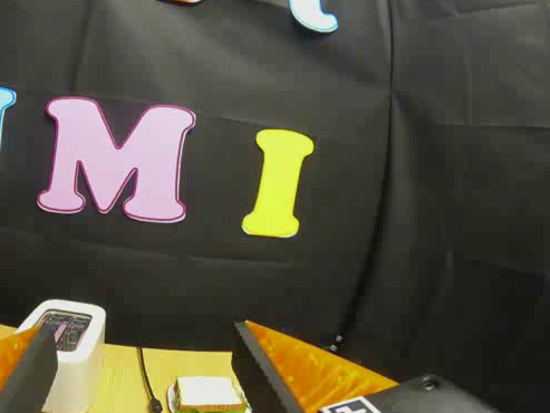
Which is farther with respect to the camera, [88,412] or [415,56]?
[415,56]

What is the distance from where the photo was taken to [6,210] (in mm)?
699

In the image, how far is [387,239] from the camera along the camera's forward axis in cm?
110.1

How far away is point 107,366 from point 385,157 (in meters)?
1.013

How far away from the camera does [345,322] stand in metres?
1.158

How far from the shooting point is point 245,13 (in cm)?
92.0

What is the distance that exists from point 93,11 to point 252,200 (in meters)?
0.726

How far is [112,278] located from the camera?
0.835 meters

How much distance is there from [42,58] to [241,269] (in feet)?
2.720

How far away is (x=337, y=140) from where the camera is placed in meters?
1.054

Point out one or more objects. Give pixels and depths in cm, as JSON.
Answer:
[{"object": "toaster", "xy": [73, 352], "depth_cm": 42.8}]

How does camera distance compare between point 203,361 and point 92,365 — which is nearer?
point 92,365

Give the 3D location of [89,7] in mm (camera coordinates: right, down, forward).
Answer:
(-450, -611, 732)

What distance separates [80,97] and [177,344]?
0.803m

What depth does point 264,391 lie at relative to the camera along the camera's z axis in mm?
108

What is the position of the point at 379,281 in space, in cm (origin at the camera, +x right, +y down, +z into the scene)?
(34.8, 26.6, 109.5)

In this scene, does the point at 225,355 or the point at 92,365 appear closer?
the point at 92,365

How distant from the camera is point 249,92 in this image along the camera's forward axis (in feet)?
3.061
